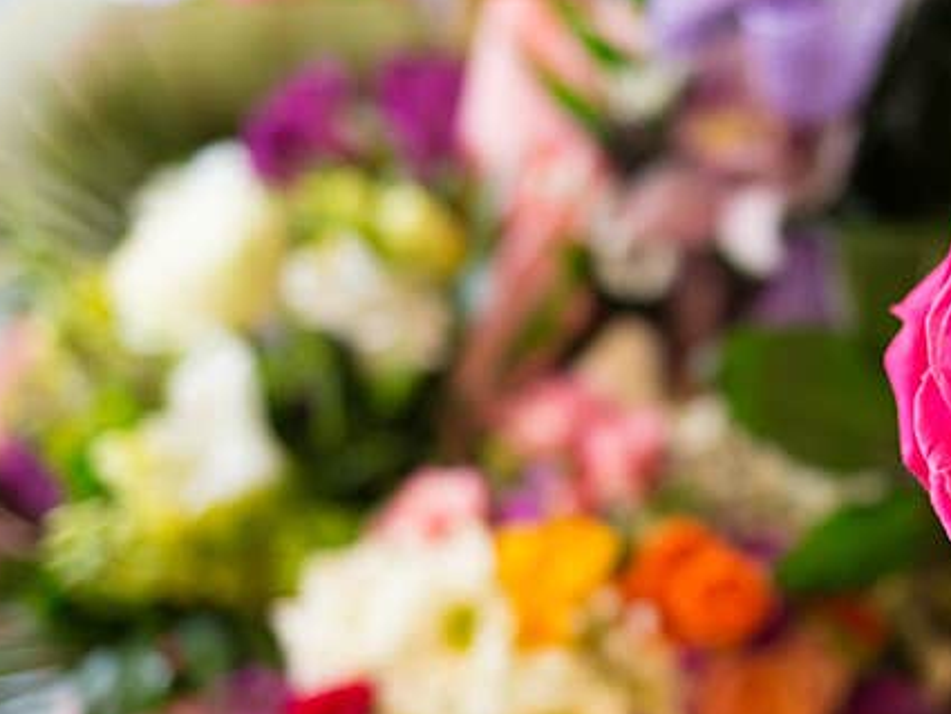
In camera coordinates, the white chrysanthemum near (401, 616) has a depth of 659 millimetres.
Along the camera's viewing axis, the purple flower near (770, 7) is 684 millimetres out.
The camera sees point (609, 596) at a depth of 676 millimetres.
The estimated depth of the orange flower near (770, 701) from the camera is 696 millimetres.
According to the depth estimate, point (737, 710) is 695 millimetres from the camera.
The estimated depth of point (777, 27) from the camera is 676 millimetres.
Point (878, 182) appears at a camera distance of 756 millimetres.
